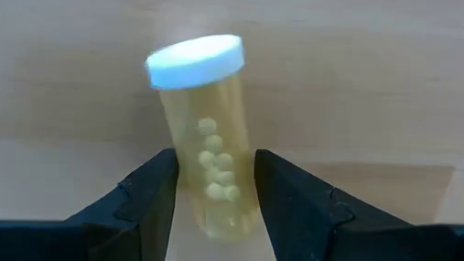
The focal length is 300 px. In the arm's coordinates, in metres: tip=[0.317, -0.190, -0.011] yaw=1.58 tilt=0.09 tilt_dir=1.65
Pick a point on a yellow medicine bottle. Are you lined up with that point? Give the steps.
Yellow medicine bottle: at (209, 150)
Spot straight below the gripper: (220, 163)
Offset right in the image ≈ -0.006 m
Offset up in the image ≈ 0.009 m
Image right, in the arm's axes = (cos(yaw), sin(yaw)) = (cos(1.58), sin(1.58)) = (-0.009, 1.000)
Image up, in the arm's axes = (-sin(yaw), cos(yaw)) = (-1.000, -0.009)
Move = offset right · image right + offset up · image up = -0.006 · (-0.009, 1.000) + 0.009 · (-1.000, -0.009) = (-0.009, -0.006) m
Goal = tip + move = (0.317, -0.190) + (-0.009, -0.006) = (0.308, -0.196) m
Distance to move = √((-0.009)² + (-0.006)²) = 0.011 m
Lined up (within 0.02 m)? 0.011 < 0.02, so yes
